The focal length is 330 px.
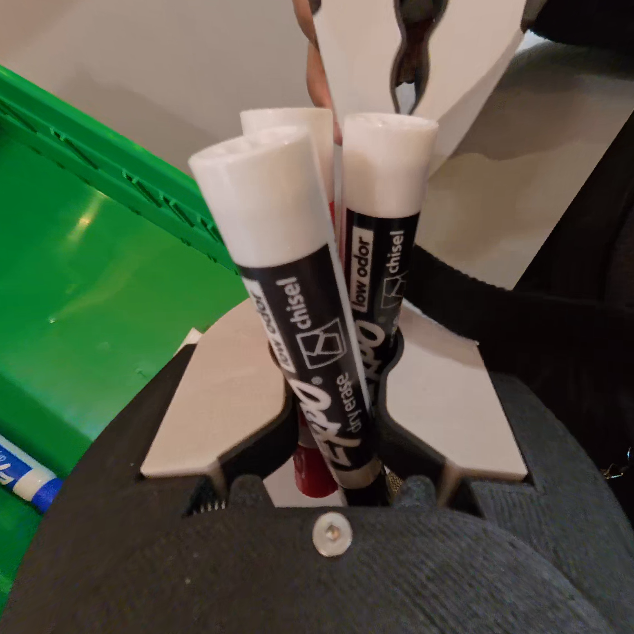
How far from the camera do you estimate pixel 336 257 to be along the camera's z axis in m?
0.058

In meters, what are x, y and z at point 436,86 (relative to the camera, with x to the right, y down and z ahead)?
(0.035, -0.067, 0.092)

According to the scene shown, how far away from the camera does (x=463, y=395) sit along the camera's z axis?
0.077 meters

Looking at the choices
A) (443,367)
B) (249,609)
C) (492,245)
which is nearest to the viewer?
(249,609)

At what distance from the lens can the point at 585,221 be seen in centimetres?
27.9

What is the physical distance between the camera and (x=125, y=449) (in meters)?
0.070

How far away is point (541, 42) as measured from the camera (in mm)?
255

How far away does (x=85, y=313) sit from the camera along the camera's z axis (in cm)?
24.2

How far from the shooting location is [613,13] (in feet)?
0.675

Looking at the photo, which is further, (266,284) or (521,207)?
(521,207)

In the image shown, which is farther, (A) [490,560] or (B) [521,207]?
(B) [521,207]

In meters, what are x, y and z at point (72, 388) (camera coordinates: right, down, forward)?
(-0.162, 0.048, 0.234)

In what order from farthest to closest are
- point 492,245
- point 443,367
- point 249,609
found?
point 492,245, point 443,367, point 249,609

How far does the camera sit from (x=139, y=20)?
0.282 metres

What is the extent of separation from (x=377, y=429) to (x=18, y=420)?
0.264 m

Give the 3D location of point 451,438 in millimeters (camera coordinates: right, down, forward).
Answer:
(28, 25, 67)

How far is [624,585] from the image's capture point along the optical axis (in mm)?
46

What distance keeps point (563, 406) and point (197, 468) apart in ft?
1.079

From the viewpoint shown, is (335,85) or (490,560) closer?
(490,560)

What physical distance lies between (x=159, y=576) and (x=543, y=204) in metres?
0.297

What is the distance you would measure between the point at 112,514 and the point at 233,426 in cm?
2.4

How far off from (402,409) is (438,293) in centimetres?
3.6

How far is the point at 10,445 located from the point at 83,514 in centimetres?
22.4
